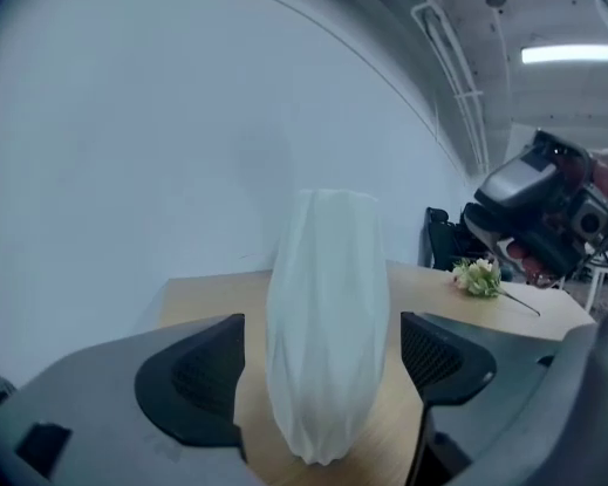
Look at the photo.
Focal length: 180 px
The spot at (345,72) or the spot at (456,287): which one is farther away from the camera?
the spot at (345,72)

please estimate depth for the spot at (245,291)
466 mm

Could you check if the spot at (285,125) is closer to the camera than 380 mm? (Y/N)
N

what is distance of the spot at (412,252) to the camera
1414 mm

